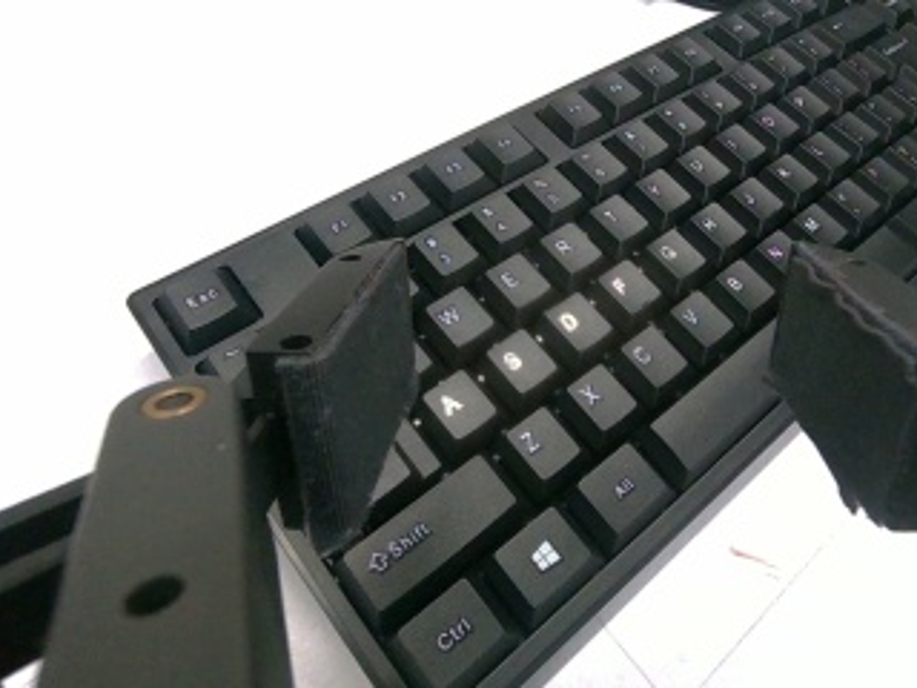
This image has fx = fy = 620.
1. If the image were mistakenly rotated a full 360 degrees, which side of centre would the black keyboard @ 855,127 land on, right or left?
Right
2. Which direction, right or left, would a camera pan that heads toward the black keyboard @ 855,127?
Right
